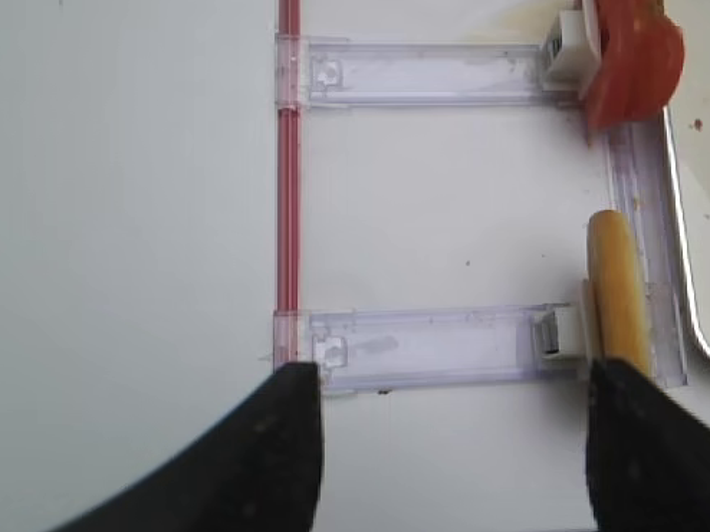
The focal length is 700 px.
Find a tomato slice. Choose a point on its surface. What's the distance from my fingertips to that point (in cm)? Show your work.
Where the fingertips would meet: pixel (457, 410), depth: about 12.1 cm
Tomato slice: pixel (633, 86), depth: about 31.3 cm
Forward = object depth - fingertip depth = 31.3 - 12.1 = 19.2 cm
Right of the fingertips: about 7.9 cm
Down from the fingertips: about -10.0 cm
Total distance = sqrt(forward^2 + right^2 + down^2) = sqrt(19.2^2 + 7.9^2 + (-10.0)^2) = 23.0 cm
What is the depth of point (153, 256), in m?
0.33
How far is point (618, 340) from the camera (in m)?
0.25
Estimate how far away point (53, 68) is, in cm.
34.7
